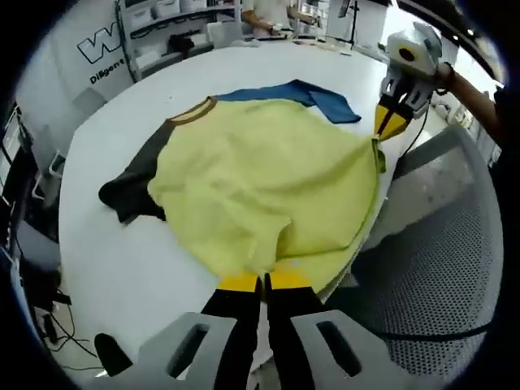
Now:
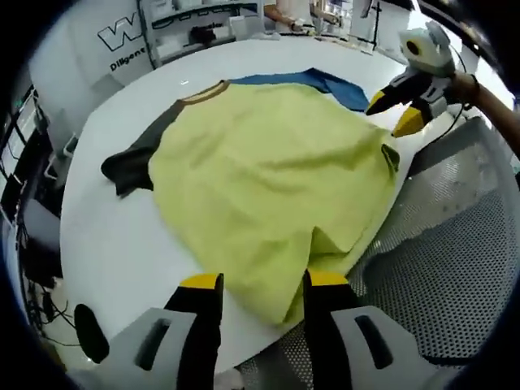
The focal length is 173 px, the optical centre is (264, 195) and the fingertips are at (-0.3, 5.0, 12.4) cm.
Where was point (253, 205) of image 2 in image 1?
[257, 226]
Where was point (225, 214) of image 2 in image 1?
[232, 235]
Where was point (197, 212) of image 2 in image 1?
[206, 235]
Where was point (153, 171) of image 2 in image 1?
[153, 196]
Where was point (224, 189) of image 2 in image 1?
[227, 212]
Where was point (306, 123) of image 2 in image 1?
[297, 142]
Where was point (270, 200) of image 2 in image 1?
[271, 220]
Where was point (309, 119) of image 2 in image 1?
[300, 138]
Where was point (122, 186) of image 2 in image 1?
[124, 213]
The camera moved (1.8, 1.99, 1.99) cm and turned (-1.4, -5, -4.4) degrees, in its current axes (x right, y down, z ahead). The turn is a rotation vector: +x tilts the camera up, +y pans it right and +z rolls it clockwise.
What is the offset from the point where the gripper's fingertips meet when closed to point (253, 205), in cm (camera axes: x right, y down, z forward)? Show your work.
Match in image 1: (257, 226)
Lens distortion: small
Without the rotation = (257, 226) rotated by (1.4, 5, 4.4) degrees = (270, 222)
Parallax in x = 270 - 253 = 17 px
Pixels from centre = 270 - 264 = 6 px
Depth = (focal length * move right - pixels from centre * move ahead) / parallax = (173 * 1.8 - 6 * 1.99) / 17 = (311.4 - 11.94) / 17 = 299.46 / 17 = 17.6 cm
Right of the camera = (x - centre x) * depth / focal length = (253 - 264) * 17.6 / 173 = -1.1 cm
Down from the camera = (y - centre y) * depth / focal length = (205 - 195) * 17.6 / 173 = 1.0 cm
From the fingertips = (right, down, depth) - fingertips = (-1.1, 1.0, 17.6) - (-0.3, 5.0, 12.4) = (-0.8, -4.0, 5.2) cm
Between the fingers? no
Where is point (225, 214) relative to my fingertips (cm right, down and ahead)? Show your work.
Match in image 1: (232, 235)
Lens distortion: small
Without the rotation = (232, 235) rotated by (1.4, 5, 4.4) degrees = (245, 228)
Parallax in x = 245 - 225 = 20 px
Pixels from centre = 245 - 264 = -19 px
Depth = (focal length * move right - pixels from centre * move ahead) / parallax = (173 * 1.8 - (-19) * 1.99) / 20 = (311.4 - (-37.81)) / 20 = 349.21 / 20 = 17.5 cm
Right of the camera: about -4.0 cm
Down from the camera: about 2.1 cm
From the fingertips = (right, down, depth) - fingertips = (-4.0, 2.1, 17.5) - (-0.3, 5.0, 12.4) = (-3.7, -2.9, 5.1) cm
Between the fingers? no
